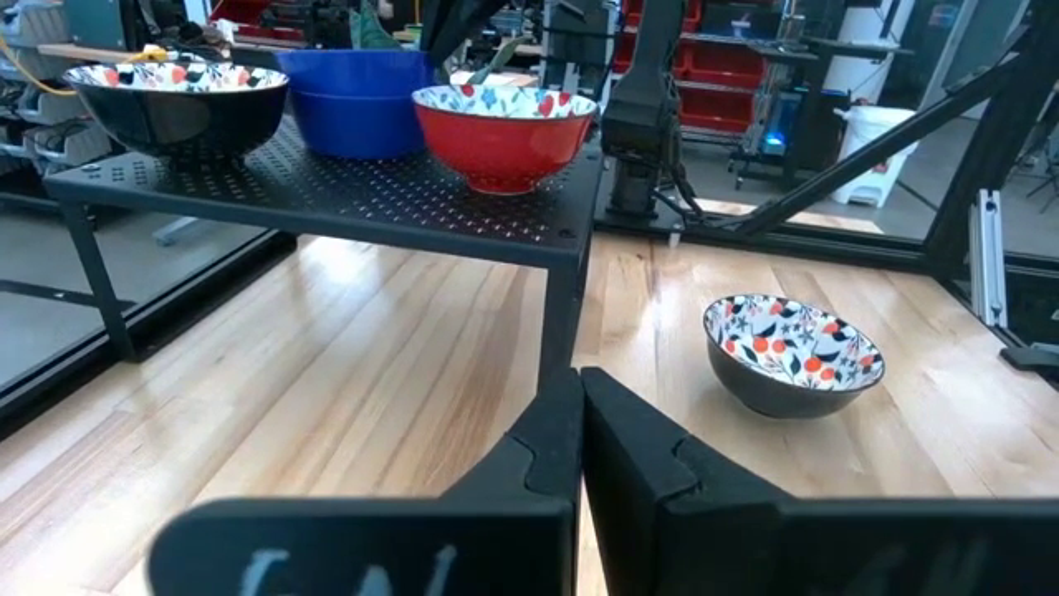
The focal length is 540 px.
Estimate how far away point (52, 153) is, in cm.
235.5
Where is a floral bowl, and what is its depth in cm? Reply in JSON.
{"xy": [192, 113], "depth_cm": 30.0}
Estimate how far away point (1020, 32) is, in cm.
51.1
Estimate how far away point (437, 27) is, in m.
0.376
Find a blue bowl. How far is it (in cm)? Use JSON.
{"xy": [354, 126], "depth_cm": 37.5}
